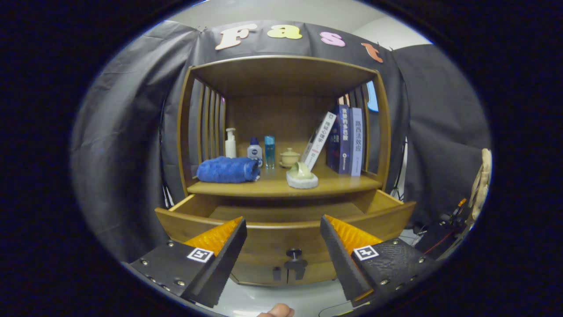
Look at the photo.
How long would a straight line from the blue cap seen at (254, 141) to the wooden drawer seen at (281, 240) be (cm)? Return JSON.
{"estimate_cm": 46.9}

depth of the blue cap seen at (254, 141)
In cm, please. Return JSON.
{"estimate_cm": 57.7}

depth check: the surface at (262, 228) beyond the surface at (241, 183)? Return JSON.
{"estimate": false}

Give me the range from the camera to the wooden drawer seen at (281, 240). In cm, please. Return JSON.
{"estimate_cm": 19.6}

